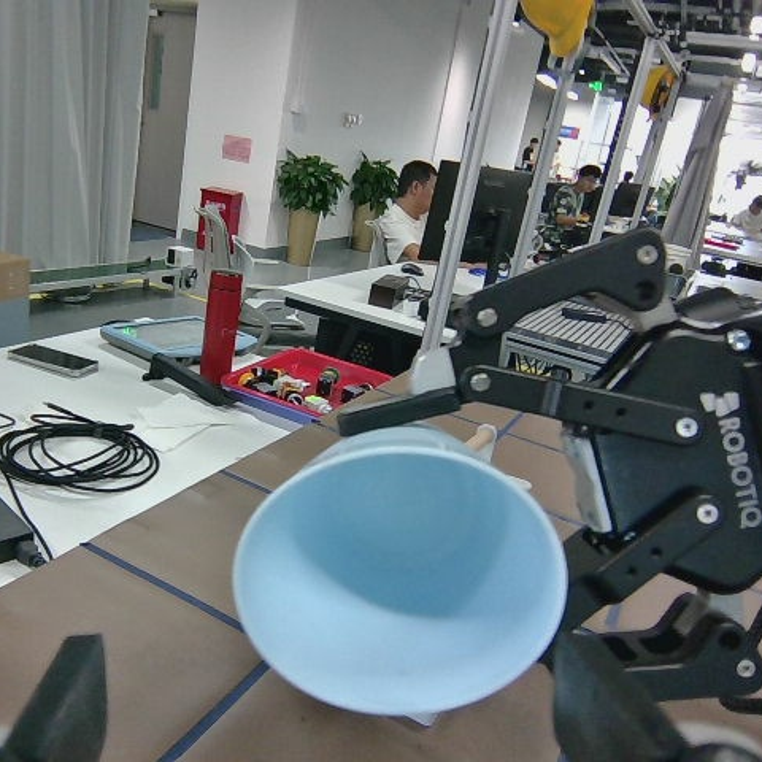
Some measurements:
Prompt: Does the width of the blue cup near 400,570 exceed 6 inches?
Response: Nope

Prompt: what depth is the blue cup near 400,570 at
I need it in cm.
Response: 24.1 centimetres

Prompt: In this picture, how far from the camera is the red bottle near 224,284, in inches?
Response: 54.1 inches

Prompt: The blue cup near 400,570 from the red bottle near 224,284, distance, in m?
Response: 1.170 metres

